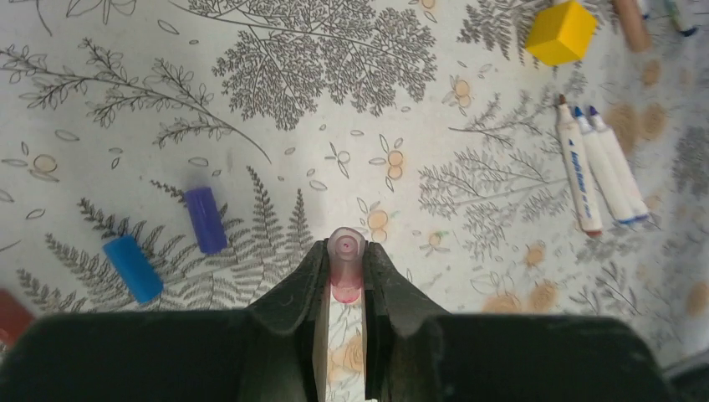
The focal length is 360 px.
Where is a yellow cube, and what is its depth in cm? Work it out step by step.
Pixel: (564, 24)
Opposite edges: (534, 21), (588, 44)
Size in pixels = sqrt((588 - 534)^2 + (44 - 21)^2) = 59 px
Actual size ≈ 3.5 cm
Depth = focal length * actual size / size in pixels = 360 * 3.5 / 59 = 21.4 cm
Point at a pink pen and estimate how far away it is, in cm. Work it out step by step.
Pixel: (345, 242)
Opposite edges: (341, 302), (347, 227)
Size in pixels = sqrt((347 - 341)^2 + (302 - 227)^2) = 75 px
Actual size ≈ 2.7 cm
Depth = focal length * actual size / size in pixels = 360 * 2.7 / 75 = 13.0 cm
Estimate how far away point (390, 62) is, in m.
0.198
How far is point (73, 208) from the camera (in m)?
0.154
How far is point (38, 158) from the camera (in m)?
0.147
